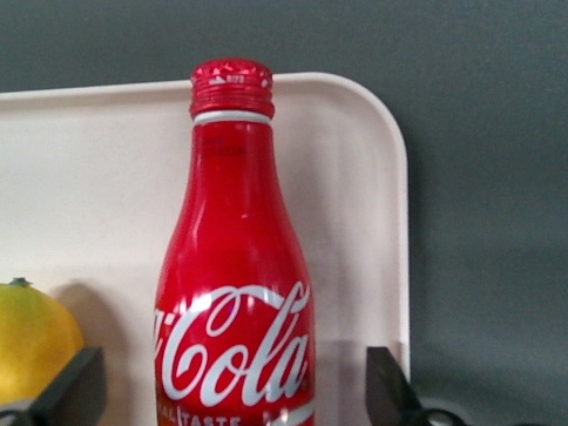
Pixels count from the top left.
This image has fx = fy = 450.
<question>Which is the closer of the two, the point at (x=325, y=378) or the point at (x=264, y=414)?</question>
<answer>point at (x=264, y=414)</answer>
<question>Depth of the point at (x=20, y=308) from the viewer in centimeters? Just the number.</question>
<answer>15.2</answer>
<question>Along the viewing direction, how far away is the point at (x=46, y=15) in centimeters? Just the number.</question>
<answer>20.8</answer>
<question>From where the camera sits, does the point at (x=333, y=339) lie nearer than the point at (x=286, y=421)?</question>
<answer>Nope</answer>
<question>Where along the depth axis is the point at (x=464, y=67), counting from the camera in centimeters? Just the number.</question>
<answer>18.4</answer>
